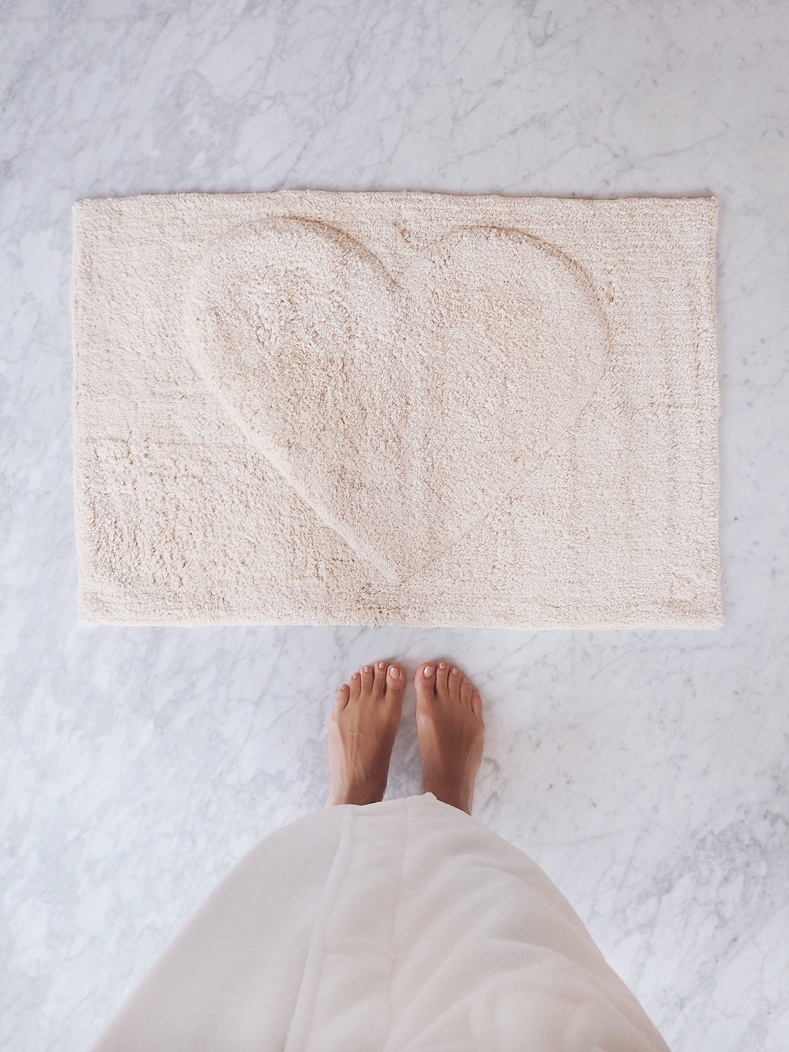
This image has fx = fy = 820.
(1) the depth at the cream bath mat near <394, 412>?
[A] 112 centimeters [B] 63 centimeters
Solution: A
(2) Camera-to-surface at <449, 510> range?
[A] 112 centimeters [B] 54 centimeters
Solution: A
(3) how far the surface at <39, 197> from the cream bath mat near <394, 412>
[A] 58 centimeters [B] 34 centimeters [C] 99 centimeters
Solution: A
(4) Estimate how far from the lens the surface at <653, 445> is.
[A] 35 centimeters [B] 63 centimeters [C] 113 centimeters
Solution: C
